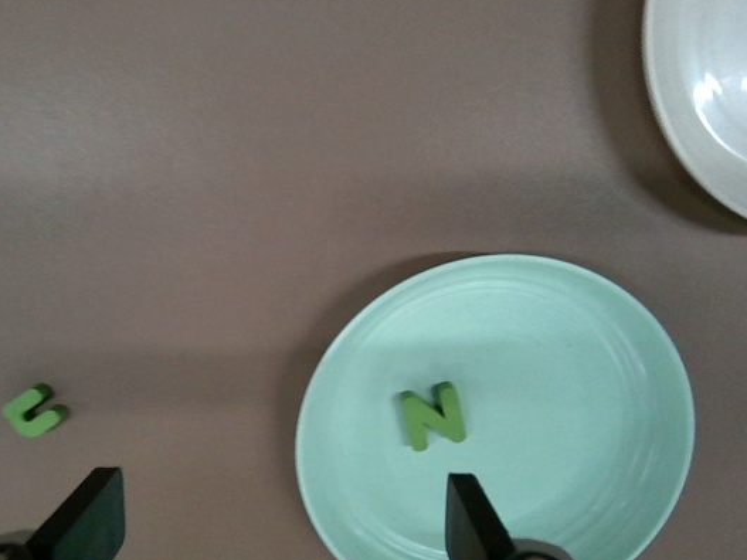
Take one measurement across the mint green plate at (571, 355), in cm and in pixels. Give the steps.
Real size ≈ 19.7 cm
Opposite edges: (295, 464), (690, 393)
Apparent size = √((690 - 295)² + (464 - 393)²) = 401 px
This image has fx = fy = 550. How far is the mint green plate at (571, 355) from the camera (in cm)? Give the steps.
Distance = focal length × real size / apparent size = 550 × 19.7 / 401 = 27.0 cm
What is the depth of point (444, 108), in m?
0.265
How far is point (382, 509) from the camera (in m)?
0.301
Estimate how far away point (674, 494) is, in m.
0.277
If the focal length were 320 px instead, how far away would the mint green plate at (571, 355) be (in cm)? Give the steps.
Distance = focal length × real size / apparent size = 320 × 19.7 / 401 = 15.7 cm
